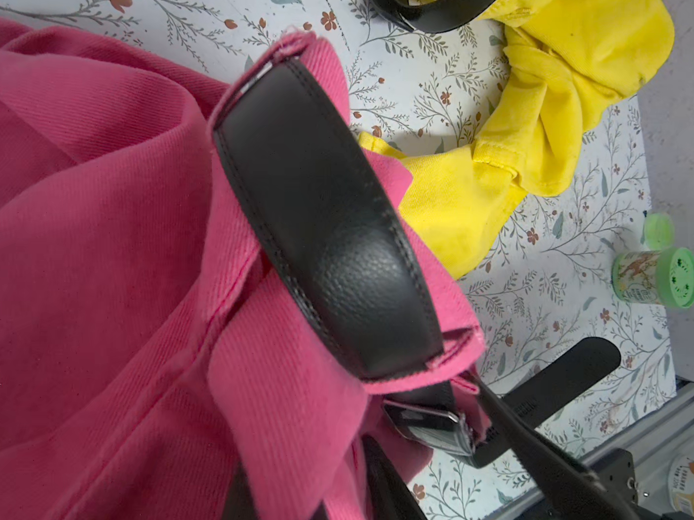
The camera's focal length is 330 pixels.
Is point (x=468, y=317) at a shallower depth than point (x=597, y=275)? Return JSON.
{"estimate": true}
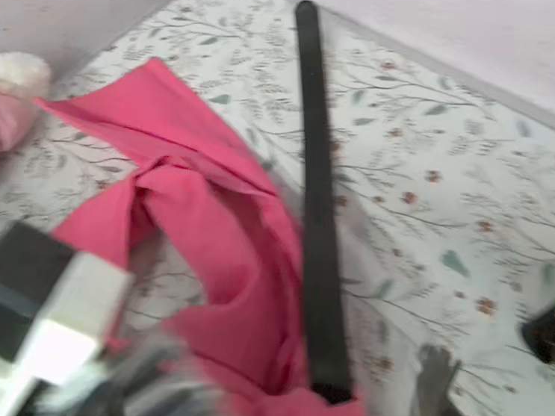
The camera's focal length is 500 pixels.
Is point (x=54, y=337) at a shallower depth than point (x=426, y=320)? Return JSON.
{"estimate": true}
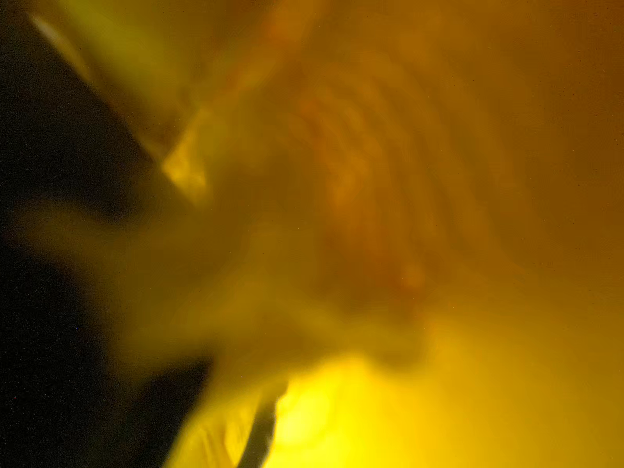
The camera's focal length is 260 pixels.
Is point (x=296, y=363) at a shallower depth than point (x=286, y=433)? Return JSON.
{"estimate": true}
